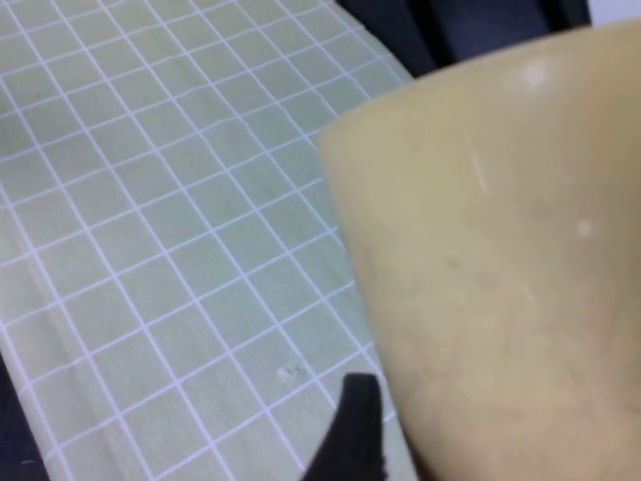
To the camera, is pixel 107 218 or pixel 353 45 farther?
pixel 353 45

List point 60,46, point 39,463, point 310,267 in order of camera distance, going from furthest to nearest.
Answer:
point 60,46 > point 310,267 > point 39,463

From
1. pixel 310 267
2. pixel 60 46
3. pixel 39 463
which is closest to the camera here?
pixel 39 463

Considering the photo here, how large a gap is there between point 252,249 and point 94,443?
17.6 cm

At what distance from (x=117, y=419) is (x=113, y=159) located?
22.4cm

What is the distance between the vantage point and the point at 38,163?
1.641 feet

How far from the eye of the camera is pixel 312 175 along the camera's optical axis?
20.58 inches

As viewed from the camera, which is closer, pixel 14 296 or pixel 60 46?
pixel 14 296

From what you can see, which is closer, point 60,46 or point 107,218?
point 107,218

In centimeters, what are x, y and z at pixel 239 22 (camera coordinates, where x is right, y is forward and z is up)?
(-7.6, 63.3, 23.6)

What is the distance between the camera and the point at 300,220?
493 mm

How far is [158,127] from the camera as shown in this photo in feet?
1.762

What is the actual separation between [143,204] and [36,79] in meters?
0.180

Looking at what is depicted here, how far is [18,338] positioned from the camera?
41.5cm

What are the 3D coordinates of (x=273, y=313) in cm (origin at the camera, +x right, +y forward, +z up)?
(-2.9, 44.3, -4.7)

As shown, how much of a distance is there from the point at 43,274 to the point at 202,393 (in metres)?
0.150

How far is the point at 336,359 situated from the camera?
16.84 inches

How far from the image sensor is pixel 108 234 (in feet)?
1.532

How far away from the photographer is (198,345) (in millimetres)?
423

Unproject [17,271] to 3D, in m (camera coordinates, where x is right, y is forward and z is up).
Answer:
(-0.214, 0.442, -0.016)

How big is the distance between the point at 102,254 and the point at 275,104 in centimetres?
21.7

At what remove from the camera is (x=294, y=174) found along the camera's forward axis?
0.521 meters

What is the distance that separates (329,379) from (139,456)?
13.1 centimetres
